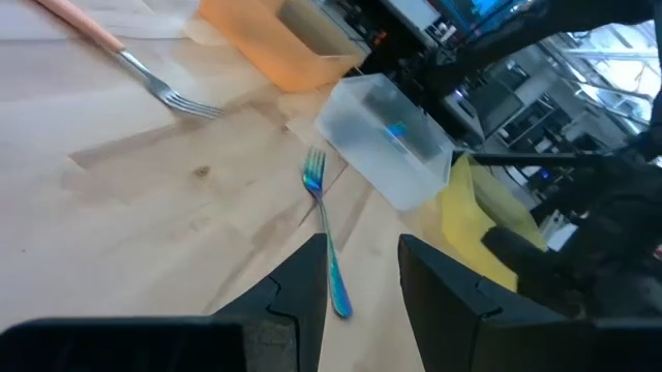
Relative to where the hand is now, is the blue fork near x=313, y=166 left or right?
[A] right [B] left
[B]
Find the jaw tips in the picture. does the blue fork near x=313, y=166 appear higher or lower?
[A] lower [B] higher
[B]
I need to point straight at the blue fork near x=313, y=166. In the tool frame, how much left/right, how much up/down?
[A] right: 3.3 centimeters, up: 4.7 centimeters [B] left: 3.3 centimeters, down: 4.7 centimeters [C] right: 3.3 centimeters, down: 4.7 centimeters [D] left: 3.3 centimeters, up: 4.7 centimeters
[B]
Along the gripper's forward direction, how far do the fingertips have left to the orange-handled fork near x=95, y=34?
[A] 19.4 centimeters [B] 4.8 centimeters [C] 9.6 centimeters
[A]
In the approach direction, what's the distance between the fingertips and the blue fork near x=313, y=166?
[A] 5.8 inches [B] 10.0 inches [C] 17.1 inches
[B]
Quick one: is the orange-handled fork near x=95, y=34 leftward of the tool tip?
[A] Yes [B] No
[A]
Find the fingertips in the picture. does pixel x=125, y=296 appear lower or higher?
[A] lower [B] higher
[A]
